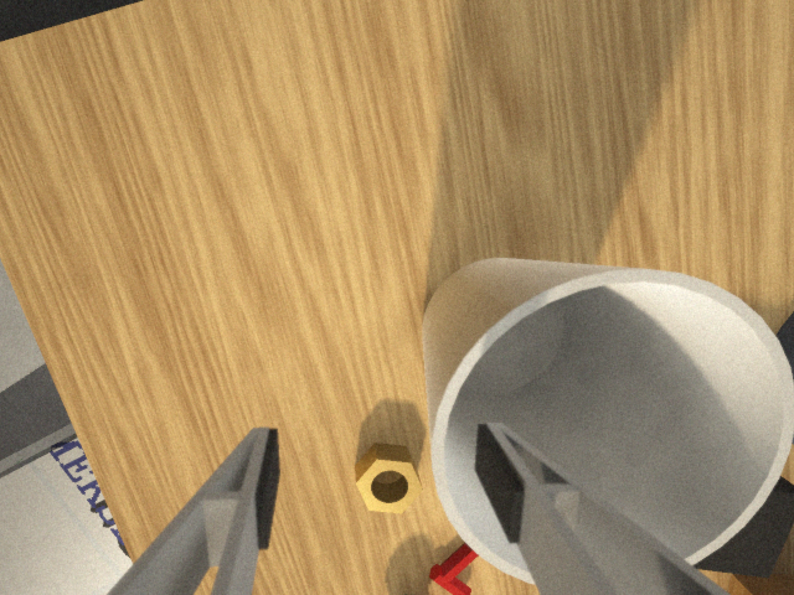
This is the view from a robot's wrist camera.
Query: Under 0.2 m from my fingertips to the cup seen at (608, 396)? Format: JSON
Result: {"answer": true}
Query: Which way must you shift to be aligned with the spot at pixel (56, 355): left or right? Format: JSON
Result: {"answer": "left"}
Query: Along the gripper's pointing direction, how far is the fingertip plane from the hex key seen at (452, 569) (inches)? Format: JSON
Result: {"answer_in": 3}
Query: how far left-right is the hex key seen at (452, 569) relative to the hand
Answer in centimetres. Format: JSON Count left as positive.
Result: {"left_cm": -5}
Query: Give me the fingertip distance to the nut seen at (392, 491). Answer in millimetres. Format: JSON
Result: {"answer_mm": 123}
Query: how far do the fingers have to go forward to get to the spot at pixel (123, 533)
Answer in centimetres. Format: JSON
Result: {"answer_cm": 10}
